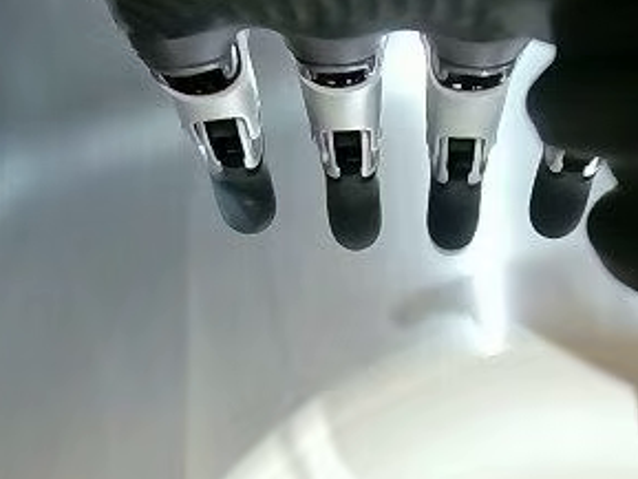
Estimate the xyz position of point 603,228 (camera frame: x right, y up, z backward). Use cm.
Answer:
(2.8, 0.1, -6.8)

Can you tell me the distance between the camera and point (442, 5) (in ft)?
0.270

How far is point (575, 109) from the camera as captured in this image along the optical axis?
0.065 m

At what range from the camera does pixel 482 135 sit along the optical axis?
18.2 centimetres

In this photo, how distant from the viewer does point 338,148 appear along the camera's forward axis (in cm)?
18.7

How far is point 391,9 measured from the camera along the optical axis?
0.280ft

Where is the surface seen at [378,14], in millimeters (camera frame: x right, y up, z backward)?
(7, 25, -87)

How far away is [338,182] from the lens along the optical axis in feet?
0.644

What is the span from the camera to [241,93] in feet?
0.532

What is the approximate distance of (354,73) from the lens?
16.0 cm

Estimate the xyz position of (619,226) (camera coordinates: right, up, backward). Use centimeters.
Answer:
(2.8, 0.1, -6.5)

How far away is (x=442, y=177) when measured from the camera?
0.634ft
